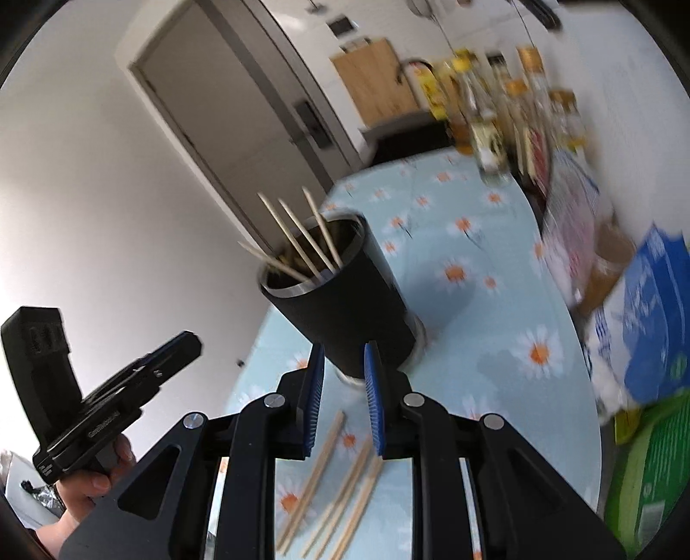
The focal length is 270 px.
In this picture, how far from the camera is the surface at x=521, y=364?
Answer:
8.4 inches
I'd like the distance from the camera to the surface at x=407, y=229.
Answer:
18.0 inches
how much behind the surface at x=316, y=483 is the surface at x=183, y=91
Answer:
30.4 inches
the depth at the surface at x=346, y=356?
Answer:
9.7 inches
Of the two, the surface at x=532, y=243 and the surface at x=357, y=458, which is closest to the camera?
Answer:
The surface at x=357, y=458
